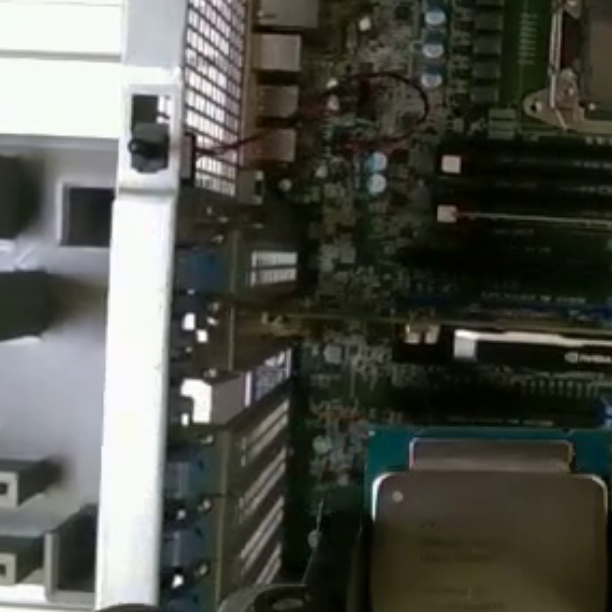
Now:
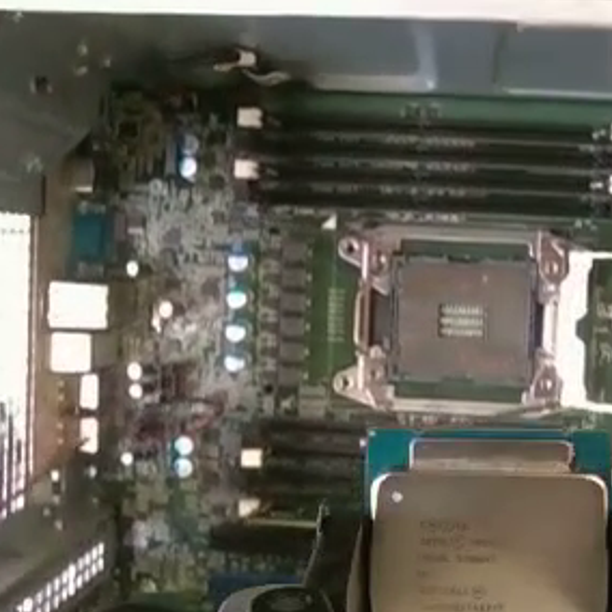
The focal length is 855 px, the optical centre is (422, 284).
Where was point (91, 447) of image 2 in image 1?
[288, 157]
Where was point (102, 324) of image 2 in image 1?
[312, 28]
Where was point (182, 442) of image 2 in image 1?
[374, 159]
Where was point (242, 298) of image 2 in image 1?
[440, 16]
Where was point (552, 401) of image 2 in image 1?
out of view
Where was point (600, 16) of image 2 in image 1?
out of view
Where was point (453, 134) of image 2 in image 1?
out of view
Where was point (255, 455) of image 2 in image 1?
[455, 162]
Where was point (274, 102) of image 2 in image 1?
out of view
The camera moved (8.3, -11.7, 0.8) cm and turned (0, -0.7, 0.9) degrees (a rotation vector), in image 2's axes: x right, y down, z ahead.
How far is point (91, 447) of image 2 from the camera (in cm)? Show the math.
In image 1: (288, 157)
Lens distortion: small
Without the rotation = (288, 157) rotated by (0, 0.7, -0.9) degrees = (297, 159)
Disparity in y = 159 - 447 = -288 px
Pixels from centre = 159 - 284 = -125 px
Depth = (focal length * move down - pixels from centre * move ahead) / disparity = (855 * (-11.7) - (-125) * 0.8) / (-288) = (-10003.5 - (-100)) / (-288) = -9903.5 / (-288) = 34.4 cm
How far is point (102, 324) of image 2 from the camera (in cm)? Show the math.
In image 1: (312, 28)
Lens distortion: small
Without the rotation = (312, 28) rotated by (0, 0.7, -0.9) degrees = (319, 30)
Disparity in y = 30 - 324 = -294 px
Pixels from centre = 30 - 284 = -254 px
Depth = (focal length * move down - pixels from centre * move ahead) / disparity = (855 * (-11.7) - (-254) * 0.8) / (-294) = (-10003.5 - (-203.2)) / (-294) = -9800.3 / (-294) = 33.3 cm
